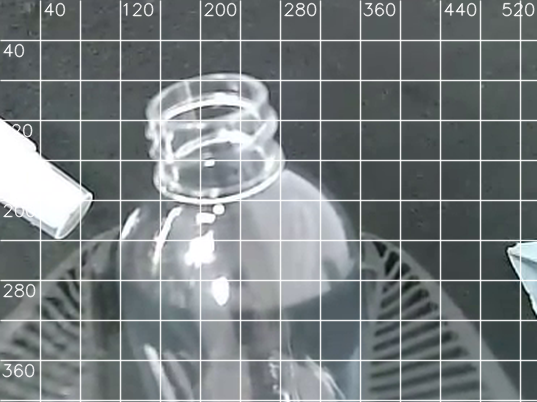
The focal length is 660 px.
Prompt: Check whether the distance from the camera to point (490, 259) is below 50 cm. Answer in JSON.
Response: {"answer": true}

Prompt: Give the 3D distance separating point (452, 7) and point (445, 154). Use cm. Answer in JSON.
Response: {"answer_cm": 6.5}

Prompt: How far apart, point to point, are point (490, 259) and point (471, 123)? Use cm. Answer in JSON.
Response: {"answer_cm": 5.0}

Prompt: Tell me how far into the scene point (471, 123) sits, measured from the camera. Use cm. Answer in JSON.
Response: {"answer_cm": 23.9}

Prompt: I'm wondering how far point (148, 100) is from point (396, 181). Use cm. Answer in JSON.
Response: {"answer_cm": 9.1}

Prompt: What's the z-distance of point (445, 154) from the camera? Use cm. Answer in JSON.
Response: {"answer_cm": 23.3}

